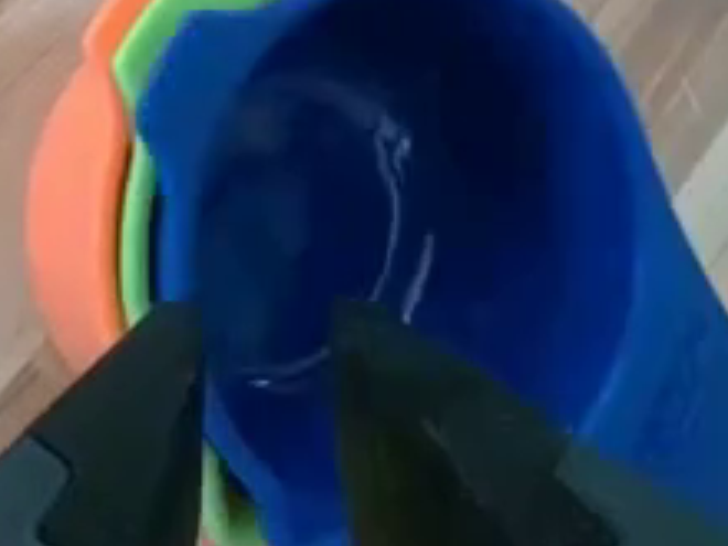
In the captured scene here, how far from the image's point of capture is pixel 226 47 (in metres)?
0.121

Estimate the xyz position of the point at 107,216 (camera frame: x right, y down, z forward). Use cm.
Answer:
(-3.0, -0.6, 12.1)

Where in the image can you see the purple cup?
(445,190)

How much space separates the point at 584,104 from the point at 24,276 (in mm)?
93

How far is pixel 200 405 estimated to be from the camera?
85mm

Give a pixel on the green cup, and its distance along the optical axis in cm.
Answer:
(140,47), 11.8 cm

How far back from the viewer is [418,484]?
8.2 cm

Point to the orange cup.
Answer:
(71, 206)

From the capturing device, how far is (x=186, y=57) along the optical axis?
118 millimetres

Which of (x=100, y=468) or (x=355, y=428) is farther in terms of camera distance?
(x=355, y=428)

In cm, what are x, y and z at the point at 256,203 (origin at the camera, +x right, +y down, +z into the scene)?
(-1.7, -1.1, 16.9)

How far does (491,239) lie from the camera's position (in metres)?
0.173

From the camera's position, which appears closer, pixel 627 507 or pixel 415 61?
pixel 627 507

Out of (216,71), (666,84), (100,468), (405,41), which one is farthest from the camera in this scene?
(666,84)

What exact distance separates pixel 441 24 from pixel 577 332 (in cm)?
4.8

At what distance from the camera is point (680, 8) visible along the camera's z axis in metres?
0.252

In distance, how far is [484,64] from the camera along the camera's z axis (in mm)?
159

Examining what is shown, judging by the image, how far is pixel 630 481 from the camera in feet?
0.246

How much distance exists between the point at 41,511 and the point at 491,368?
0.370 ft

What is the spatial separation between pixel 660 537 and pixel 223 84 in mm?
72
